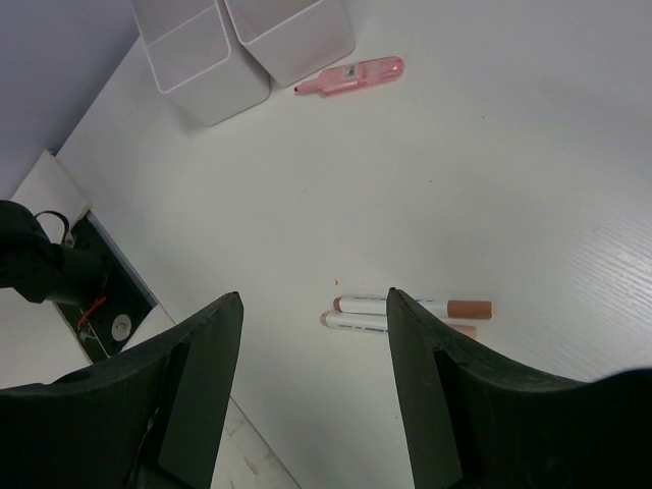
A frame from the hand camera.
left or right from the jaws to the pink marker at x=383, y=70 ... right
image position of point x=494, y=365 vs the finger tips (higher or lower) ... lower
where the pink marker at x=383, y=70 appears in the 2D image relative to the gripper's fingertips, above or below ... above
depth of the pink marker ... 37.6 cm
